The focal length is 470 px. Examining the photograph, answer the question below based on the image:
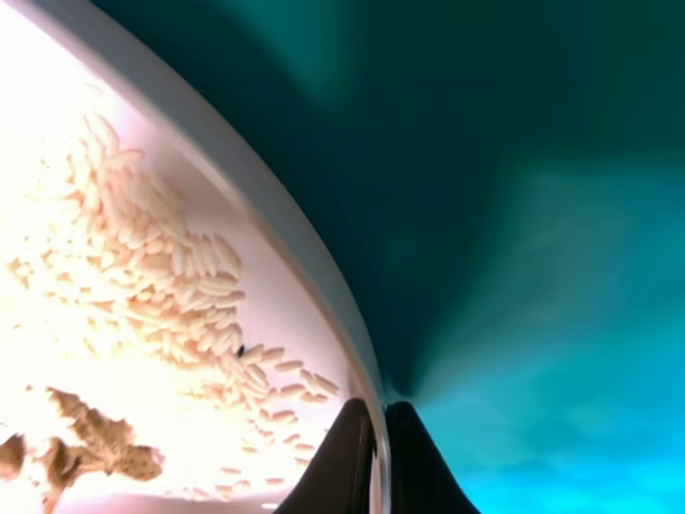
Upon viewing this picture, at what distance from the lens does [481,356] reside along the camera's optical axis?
0.283ft

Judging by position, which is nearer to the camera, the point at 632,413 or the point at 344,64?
the point at 344,64

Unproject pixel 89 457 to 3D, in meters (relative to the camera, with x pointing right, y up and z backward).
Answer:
(-0.062, -0.049, -0.118)

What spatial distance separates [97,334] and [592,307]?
8.7 centimetres

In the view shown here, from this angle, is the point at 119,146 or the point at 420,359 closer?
the point at 119,146

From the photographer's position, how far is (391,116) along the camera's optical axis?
6.2cm

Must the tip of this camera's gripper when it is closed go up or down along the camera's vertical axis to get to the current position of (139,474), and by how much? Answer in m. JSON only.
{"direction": "down", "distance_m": 0.022}

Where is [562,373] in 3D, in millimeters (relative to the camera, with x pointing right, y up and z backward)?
(41, -22, -84)

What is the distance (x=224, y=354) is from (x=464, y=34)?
6.7 cm

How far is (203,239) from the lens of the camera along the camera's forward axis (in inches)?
2.95

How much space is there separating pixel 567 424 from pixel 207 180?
84mm

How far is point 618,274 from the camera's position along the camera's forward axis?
6.8 centimetres

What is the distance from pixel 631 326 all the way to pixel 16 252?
0.102m

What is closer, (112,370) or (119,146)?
(119,146)

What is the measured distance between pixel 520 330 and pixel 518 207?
2.5 centimetres

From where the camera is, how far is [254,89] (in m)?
0.062

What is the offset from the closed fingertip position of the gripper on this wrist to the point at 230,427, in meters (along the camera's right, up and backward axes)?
(-0.031, -0.003, -0.007)

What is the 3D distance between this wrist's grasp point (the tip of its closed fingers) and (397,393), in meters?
0.008

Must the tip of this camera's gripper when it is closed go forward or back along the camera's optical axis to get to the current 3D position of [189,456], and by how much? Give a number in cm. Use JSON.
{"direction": "forward", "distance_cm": 1.9}

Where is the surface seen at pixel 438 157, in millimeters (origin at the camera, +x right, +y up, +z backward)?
(14, 14, -64)

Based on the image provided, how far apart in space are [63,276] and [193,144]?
0.036 meters

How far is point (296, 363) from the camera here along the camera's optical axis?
0.089 metres

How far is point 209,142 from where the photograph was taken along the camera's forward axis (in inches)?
2.52

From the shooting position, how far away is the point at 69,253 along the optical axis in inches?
3.02

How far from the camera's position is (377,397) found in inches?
3.31
